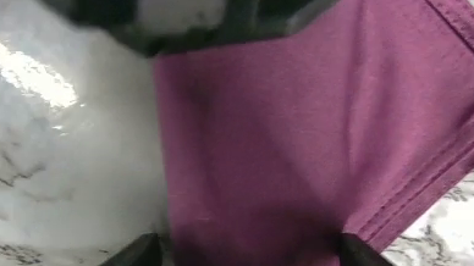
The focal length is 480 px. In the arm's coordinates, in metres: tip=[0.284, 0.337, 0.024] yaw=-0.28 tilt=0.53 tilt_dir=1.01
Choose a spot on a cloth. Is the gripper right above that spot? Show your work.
Cloth: at (329, 131)
Where the gripper would land: (248, 245)
Gap right in the image ≈ 0.027 m
Gap up in the image ≈ 0.034 m
Image right, in the arm's axes = (cos(yaw), sin(yaw)) = (cos(-0.28), sin(-0.28)) = (0.961, -0.276)
Image up, in the arm's axes = (-sin(yaw), cos(yaw)) = (0.276, 0.961)
Move = gap right × image right + gap up × image up = 0.027 × (0.961, -0.276) + 0.034 × (0.276, 0.961) = (0.035, 0.025) m
Goal = tip + move = (0.284, 0.337) + (0.035, 0.025) = (0.319, 0.362) m
Length of the move = √(0.035² + 0.025²) = 0.043 m
Lined up (within 0.02 m)? 0.043 ≥ 0.02, so no
